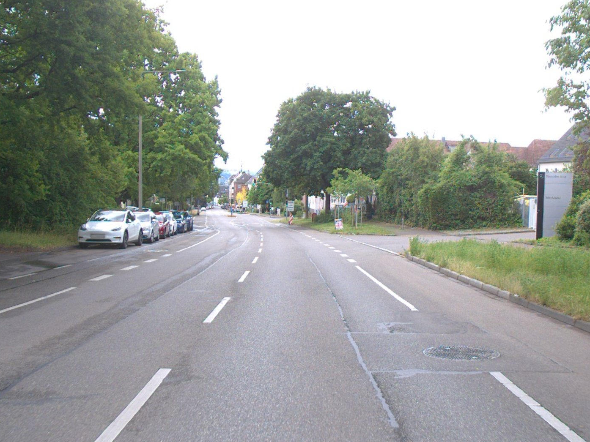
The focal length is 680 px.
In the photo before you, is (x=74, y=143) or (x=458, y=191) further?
(x=458, y=191)

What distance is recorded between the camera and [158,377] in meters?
6.37

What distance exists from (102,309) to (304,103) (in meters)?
63.6

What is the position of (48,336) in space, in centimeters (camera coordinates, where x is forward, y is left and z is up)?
(869, 309, -138)

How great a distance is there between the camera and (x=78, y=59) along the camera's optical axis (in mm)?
21971

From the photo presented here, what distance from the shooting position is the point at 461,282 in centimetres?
1590

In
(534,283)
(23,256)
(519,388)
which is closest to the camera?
(519,388)

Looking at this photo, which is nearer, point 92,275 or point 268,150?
point 92,275

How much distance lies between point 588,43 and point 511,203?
3694cm

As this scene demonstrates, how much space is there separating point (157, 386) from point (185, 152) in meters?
50.6

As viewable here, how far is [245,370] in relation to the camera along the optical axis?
6.73 m

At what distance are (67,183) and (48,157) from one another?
142 centimetres

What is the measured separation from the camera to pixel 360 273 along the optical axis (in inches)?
709

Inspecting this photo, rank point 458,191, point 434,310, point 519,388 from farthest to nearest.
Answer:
point 458,191, point 434,310, point 519,388

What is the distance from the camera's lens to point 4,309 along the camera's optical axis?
36.0 feet

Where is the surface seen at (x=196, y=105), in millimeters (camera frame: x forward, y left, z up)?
(58113, 8368, 9317)

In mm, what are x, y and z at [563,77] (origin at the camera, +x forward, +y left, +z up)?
(12150, -4847, 2474)

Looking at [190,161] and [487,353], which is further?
[190,161]

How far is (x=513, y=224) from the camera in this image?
46.4 m

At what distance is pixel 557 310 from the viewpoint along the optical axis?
10.5 meters

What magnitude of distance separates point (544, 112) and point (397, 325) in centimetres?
588

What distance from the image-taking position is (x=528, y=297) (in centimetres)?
1215

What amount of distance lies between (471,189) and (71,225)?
2825cm
